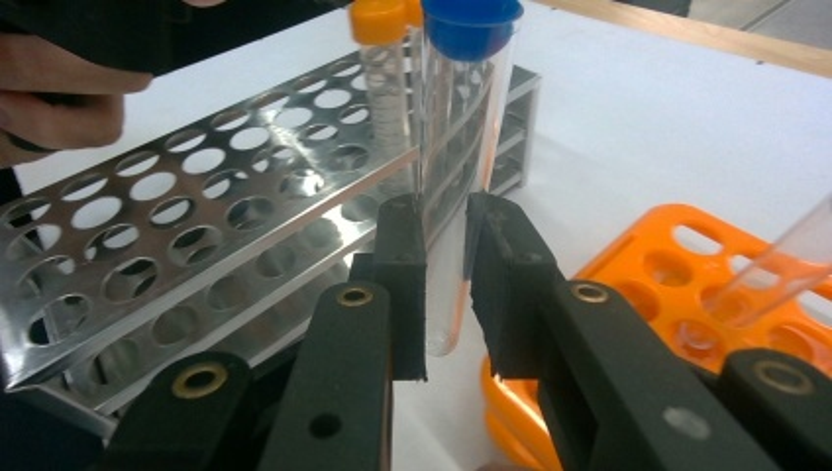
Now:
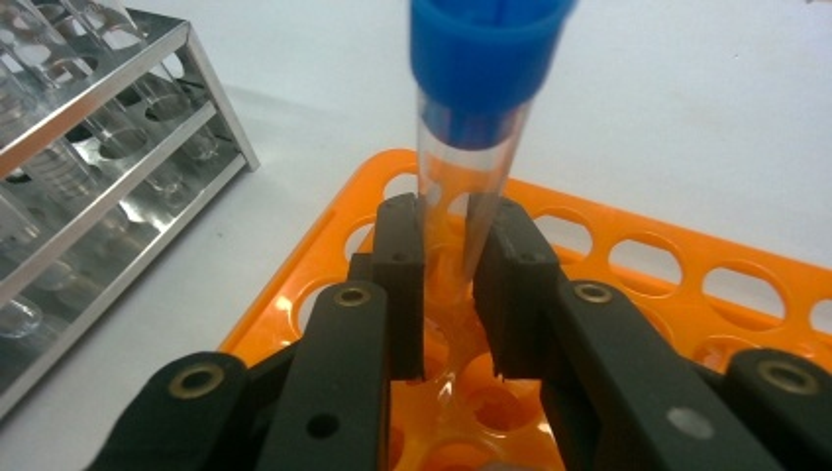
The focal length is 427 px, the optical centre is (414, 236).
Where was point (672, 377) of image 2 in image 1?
on the gripper
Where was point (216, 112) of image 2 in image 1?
[522, 139]
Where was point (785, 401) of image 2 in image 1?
on the gripper
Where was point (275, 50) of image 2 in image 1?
[543, 96]
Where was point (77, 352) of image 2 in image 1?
hidden
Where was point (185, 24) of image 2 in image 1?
[538, 77]
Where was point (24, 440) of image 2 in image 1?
hidden
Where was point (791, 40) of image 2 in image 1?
out of view
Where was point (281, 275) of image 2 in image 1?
[594, 266]
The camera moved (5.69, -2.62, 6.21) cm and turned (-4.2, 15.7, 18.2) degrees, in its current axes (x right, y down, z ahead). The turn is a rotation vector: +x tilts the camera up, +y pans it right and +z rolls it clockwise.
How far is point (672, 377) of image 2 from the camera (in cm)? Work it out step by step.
Match in image 1: it moves with the camera, so can't triangulate
Depth by eye ≈ 5.4 cm
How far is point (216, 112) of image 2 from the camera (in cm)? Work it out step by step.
Match in image 1: (522, 139)
Lens distortion: small
Without the rotation = (522, 139) rotated by (4.2, -15.7, -18.2) degrees = (365, 98)
Shift in x = 365 - 216 = 149 px
Pixels from centre = 365 - 414 = -49 px
Depth = (focal length * move right - pixels from centre * move ahead) / shift = (427 * 5.69 - (-49) * 6.21) / 149 = (2429.63 - (-304.29)) / 149 = 2733.92 / 149 = 18.3 cm
